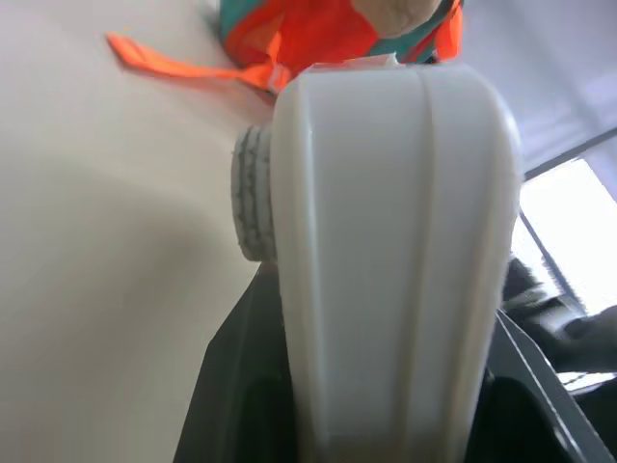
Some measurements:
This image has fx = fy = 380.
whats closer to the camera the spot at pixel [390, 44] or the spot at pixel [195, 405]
the spot at pixel [195, 405]
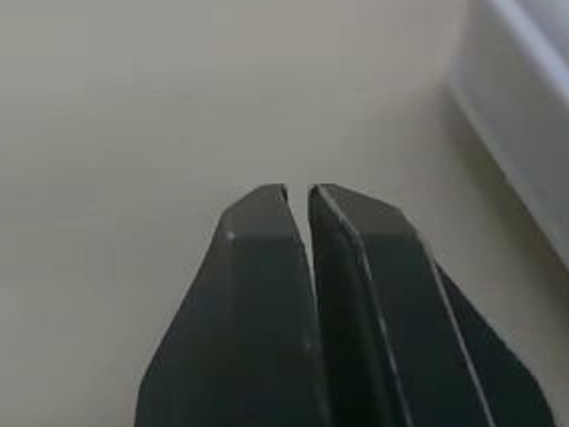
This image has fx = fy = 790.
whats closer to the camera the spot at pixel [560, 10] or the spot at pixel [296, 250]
the spot at pixel [296, 250]
